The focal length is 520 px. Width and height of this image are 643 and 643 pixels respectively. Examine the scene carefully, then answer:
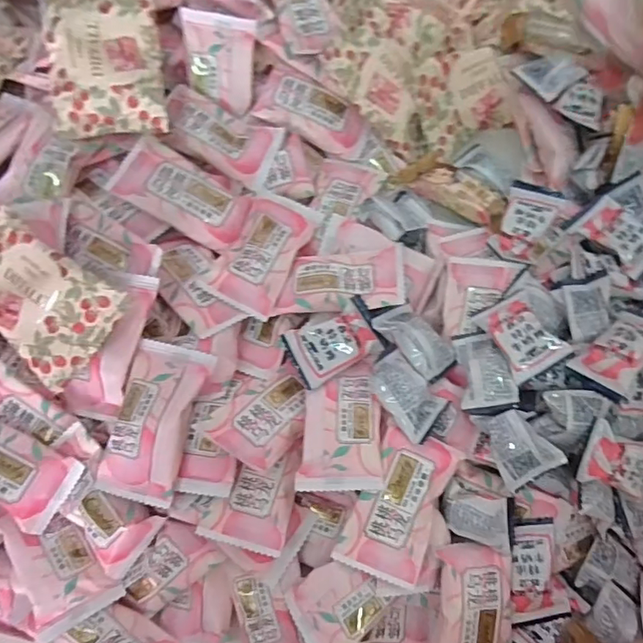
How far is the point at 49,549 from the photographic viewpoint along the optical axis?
260 mm

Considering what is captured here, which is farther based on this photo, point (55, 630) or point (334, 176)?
point (334, 176)

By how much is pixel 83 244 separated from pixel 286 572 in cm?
19.7

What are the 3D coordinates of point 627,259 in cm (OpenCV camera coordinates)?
(15.6, -3.2, 25.4)

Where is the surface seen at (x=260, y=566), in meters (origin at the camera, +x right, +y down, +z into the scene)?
(-0.029, 0.120, 0.247)

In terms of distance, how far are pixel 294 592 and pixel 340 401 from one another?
9.7 centimetres

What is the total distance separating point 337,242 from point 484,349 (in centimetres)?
10.4

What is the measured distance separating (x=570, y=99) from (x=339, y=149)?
0.140 meters

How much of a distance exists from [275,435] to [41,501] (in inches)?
4.62

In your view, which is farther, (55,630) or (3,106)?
(3,106)

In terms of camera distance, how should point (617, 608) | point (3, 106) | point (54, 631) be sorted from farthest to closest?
point (3, 106) > point (54, 631) > point (617, 608)

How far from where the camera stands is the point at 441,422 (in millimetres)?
254

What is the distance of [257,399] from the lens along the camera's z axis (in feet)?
0.840

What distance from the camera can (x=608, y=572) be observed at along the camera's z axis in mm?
231

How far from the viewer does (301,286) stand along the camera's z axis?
0.286 m

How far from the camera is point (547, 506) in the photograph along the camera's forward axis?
23.9 centimetres

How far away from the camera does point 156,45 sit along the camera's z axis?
0.320 meters

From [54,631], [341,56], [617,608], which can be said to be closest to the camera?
[617,608]

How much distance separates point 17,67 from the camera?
1.156ft

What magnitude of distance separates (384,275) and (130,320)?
128 mm

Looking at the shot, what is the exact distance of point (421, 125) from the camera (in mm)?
333

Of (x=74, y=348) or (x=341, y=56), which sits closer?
(x=74, y=348)

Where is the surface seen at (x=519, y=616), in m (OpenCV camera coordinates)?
(0.096, 0.143, 0.229)
